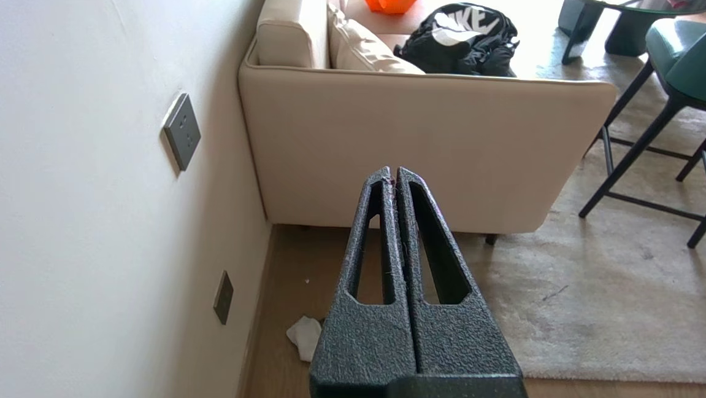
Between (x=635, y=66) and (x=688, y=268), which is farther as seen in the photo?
(x=635, y=66)

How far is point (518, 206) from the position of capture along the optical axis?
113.6 cm

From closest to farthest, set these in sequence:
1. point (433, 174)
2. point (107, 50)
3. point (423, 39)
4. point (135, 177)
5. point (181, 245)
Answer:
point (107, 50), point (135, 177), point (181, 245), point (433, 174), point (423, 39)

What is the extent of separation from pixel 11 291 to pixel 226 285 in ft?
1.76

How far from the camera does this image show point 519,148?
3.205 ft

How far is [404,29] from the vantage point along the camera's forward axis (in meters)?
1.57

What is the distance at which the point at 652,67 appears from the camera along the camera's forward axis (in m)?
1.30

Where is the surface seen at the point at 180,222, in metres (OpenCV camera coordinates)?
(-0.261, 0.036, 0.606)

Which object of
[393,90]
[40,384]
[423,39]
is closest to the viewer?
[40,384]

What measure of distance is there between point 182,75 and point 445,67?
85.7cm

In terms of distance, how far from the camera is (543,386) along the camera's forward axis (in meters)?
1.08

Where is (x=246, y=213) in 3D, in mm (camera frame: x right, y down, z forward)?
(-261, 37, 989)

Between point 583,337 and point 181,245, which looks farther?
point 583,337

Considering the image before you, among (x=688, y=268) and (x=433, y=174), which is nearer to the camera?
(x=433, y=174)

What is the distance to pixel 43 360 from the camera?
1.117 ft

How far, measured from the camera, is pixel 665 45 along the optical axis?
1.17 m

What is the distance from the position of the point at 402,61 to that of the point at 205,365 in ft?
2.69

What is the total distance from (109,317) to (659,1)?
7.907 feet

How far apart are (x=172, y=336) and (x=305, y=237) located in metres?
0.80

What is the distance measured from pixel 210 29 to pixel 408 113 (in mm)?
436

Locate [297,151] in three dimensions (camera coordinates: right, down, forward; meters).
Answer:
(-0.140, -0.117, 1.004)

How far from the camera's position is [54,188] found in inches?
13.59

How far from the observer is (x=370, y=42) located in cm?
107.8
